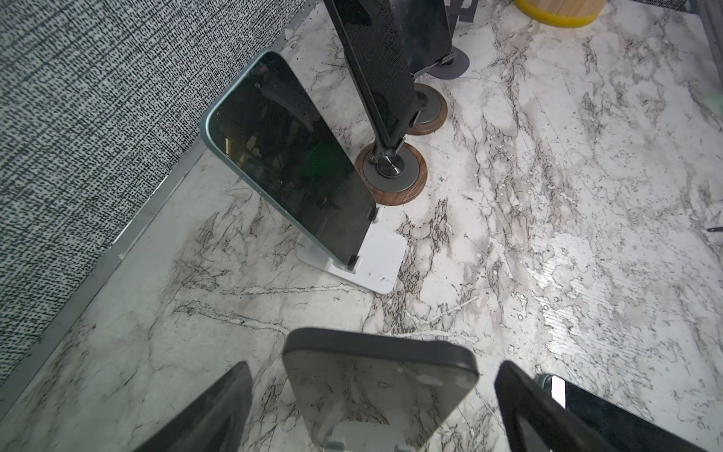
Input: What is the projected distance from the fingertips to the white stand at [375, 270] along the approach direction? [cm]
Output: roughly 16.2 cm
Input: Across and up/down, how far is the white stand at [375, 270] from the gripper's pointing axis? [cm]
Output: right: 0.6 cm / down: 6.8 cm
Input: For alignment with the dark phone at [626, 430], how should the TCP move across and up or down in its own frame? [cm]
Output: right: 22.1 cm / down: 15.3 cm
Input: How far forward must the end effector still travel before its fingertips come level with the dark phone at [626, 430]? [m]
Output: roughly 0.058 m
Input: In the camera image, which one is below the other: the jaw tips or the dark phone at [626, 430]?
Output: the dark phone at [626, 430]
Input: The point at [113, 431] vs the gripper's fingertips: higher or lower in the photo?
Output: lower
